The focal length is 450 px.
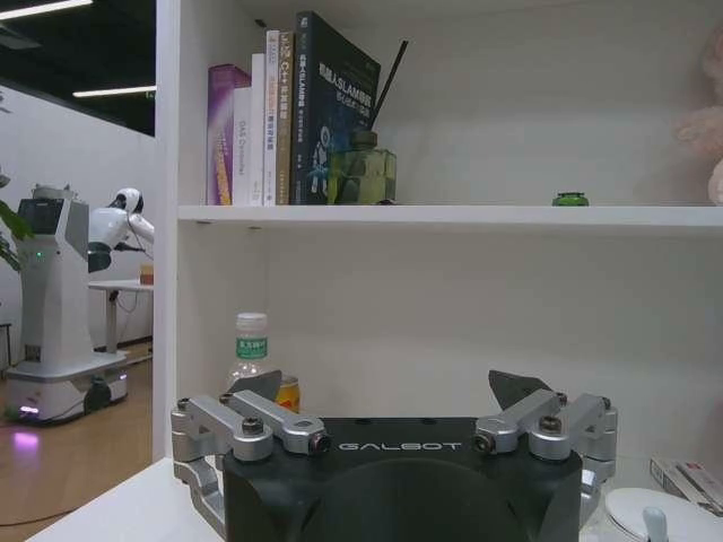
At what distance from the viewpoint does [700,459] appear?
2.046 feet

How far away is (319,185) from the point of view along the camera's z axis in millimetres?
623

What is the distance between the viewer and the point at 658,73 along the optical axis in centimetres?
62.4

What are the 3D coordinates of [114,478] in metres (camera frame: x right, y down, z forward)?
(-1.105, 0.907, 1.971)

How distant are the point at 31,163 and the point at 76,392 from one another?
2173 millimetres

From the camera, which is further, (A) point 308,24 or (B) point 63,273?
(B) point 63,273

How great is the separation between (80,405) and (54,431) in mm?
198

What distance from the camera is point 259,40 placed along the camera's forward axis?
755 mm

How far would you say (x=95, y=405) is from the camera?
107.02 inches

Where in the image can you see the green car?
(571, 200)

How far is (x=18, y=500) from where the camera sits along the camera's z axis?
1788mm

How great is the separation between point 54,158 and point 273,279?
400.7cm

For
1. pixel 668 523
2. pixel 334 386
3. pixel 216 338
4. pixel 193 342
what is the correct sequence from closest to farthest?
pixel 668 523
pixel 193 342
pixel 216 338
pixel 334 386

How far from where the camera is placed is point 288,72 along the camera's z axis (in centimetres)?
59.0

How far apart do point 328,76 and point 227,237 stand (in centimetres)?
28.6

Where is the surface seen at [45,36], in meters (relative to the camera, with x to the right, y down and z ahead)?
(-4.315, -3.256, 6.049)

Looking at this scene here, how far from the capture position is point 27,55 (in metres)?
6.475

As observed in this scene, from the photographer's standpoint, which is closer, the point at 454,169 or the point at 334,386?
the point at 454,169
